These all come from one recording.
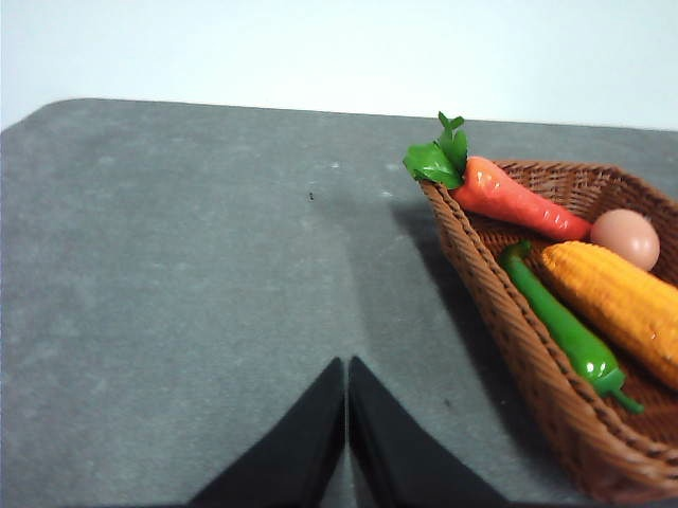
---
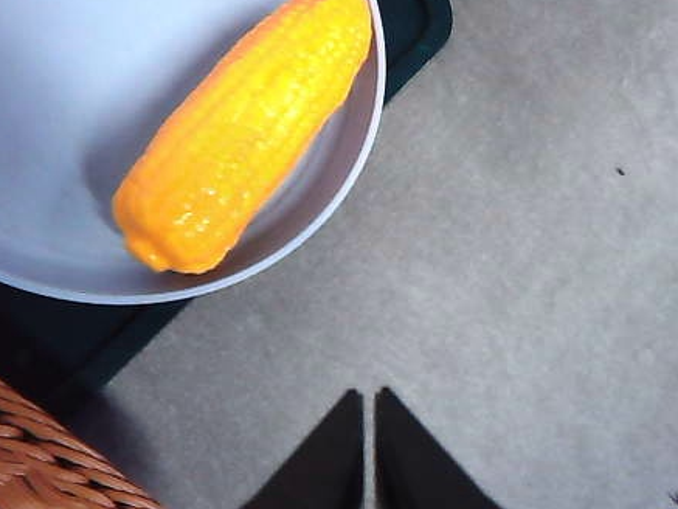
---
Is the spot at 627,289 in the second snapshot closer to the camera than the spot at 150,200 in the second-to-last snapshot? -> yes
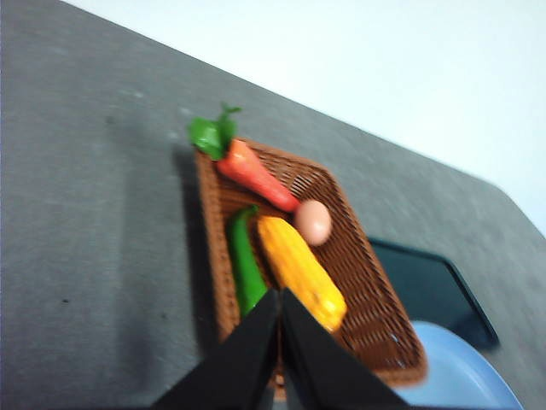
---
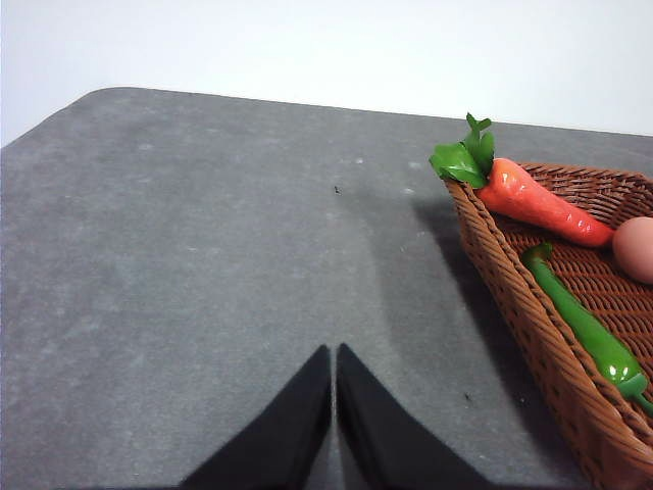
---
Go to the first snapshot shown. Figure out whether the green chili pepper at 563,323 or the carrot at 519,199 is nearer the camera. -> the green chili pepper
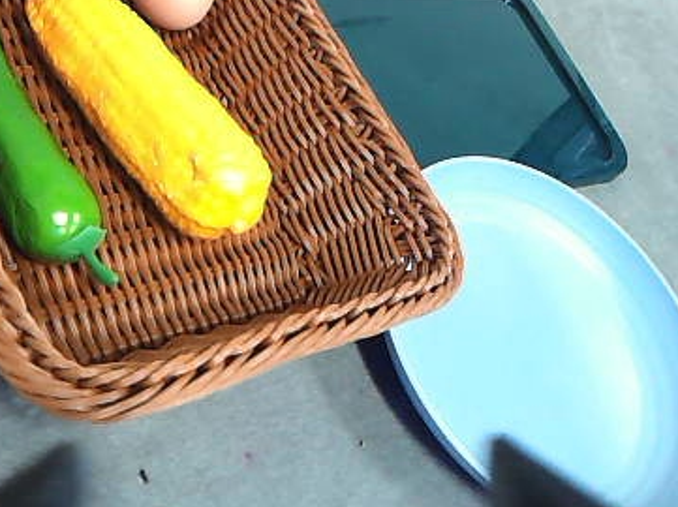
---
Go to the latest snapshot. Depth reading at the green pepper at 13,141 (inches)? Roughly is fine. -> 12in
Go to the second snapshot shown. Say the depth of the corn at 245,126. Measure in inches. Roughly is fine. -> 10in
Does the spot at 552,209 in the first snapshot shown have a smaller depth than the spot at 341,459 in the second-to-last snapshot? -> no
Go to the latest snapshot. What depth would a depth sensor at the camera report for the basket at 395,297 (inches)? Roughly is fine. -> 13in
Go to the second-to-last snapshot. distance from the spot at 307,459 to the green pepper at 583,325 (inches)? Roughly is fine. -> 9in
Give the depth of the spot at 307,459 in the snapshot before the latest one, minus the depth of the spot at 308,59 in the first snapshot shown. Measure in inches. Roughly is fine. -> -24in
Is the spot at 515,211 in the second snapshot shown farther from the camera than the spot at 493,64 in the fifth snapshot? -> no
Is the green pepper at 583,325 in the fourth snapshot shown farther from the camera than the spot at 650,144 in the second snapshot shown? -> no
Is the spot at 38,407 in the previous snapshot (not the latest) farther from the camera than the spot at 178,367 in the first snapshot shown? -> no
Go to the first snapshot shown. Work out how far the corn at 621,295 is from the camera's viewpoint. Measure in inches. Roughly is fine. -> 11in
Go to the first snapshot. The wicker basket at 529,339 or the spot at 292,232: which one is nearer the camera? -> the wicker basket at 529,339
